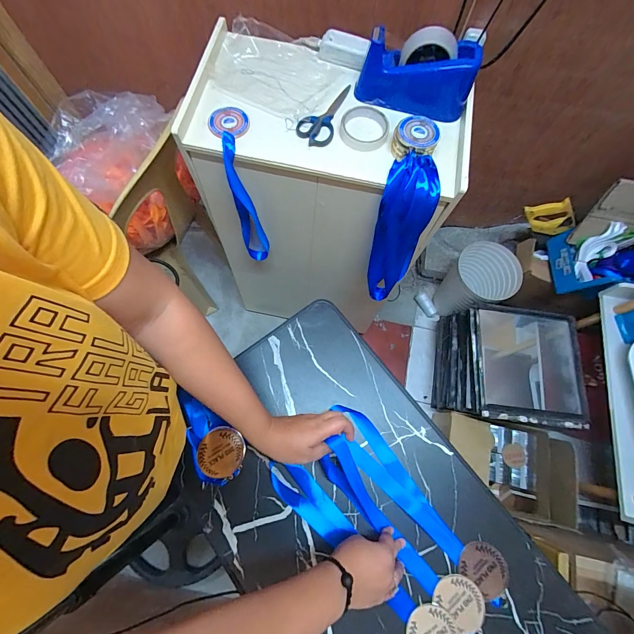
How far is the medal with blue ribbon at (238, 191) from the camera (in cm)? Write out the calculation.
Edges: (236, 109), (261, 261)
Actual size across the view ~ 33.9 cm
Size in pixels = sqrt((261 - 236)**2 + (261 - 109)**2) = 154 px
Focal length ~ 330 px
Depth = focal length * actual size / size in pixels = 330 * 33.9 / 154 = 72.6 cm
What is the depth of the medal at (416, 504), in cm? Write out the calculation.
Edges: (330, 409), (506, 589)
Actual size across the view ~ 41.4 cm
Size in pixels = sqrt((506 - 330)**2 + (589 - 409)**2) = 252 px
Depth = focal length * actual size / size in pixels = 330 * 41.4 / 252 = 54.2 cm
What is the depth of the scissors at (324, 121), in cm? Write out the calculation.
Edges: (295, 128), (350, 88)
Actual size across the view ~ 12.6 cm
Size in pixels = sqrt((350 - 295)**2 + (128 - 88)**2) = 68 px
Depth = focal length * actual size / size in pixels = 330 * 12.6 / 68 = 61.1 cm
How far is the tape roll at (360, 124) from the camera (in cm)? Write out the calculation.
Edges: (339, 128), (389, 128)
Actual size across the view ~ 9.1 cm
Size in pixels = 389 - 339 = 50 px
Depth = focal length * actual size / size in pixels = 330 * 9.1 / 50 = 60.1 cm
